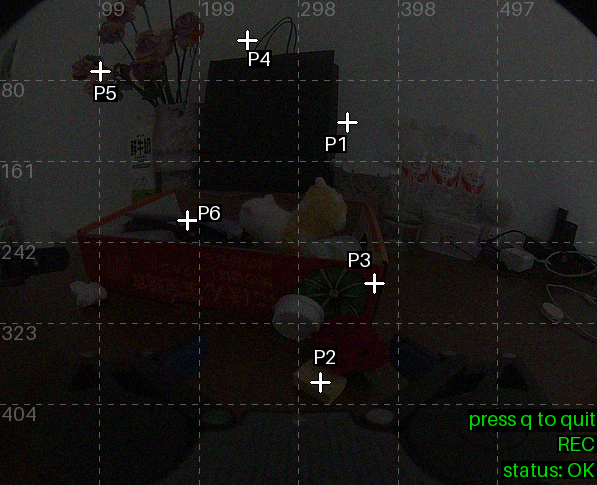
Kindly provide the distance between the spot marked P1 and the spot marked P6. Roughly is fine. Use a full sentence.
The segment joining the spot marked P1 and the spot marked P6 has a length of 40 cm.
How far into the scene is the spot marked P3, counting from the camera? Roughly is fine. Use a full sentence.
From the viewpoint of this photo, the spot marked P3 is 21 cm away.
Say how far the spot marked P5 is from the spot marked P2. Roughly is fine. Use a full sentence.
The actual distance between the spot marked P5 and the spot marked P2 is close to 66 cm.
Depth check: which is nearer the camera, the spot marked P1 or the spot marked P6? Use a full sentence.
Checking the spot marked P1 against the spot marked P6, the one with less depth is the spot marked P6.
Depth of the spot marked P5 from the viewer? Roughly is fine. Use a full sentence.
The distance from the camera to the spot marked P5 is 35 cm.
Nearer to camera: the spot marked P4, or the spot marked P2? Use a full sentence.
Of the spot marked P4 and the spot marked P2, the lower depth value goes to the spot marked P2.
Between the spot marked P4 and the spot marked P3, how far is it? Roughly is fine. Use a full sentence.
The direct distance between the spot marked P3 and the spot marked P4 works out to 61 cm.
